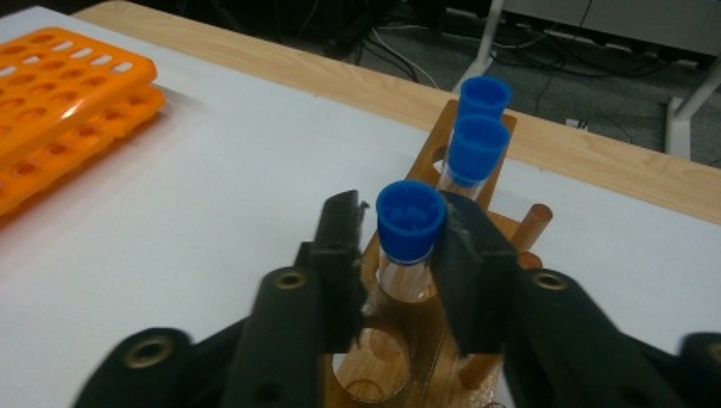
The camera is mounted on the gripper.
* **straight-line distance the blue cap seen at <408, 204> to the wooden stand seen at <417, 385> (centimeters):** 4
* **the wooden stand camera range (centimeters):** 9
